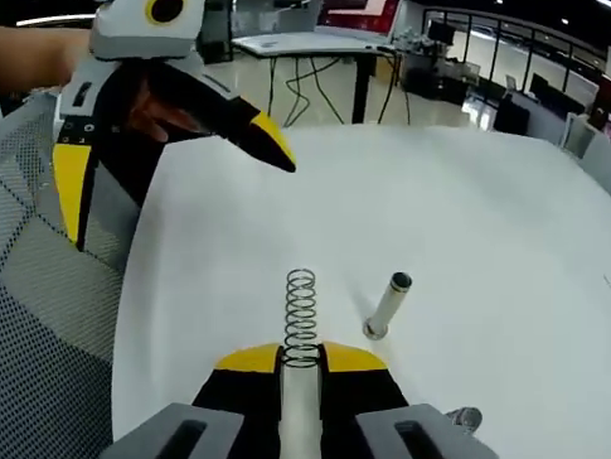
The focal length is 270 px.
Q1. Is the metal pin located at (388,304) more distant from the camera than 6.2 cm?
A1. Yes.

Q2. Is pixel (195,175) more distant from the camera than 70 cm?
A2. No.

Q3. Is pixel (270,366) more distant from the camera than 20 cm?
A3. No.

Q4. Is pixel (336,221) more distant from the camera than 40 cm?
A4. No.

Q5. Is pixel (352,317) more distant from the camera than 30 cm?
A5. No.

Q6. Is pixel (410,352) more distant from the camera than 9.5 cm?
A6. Yes.

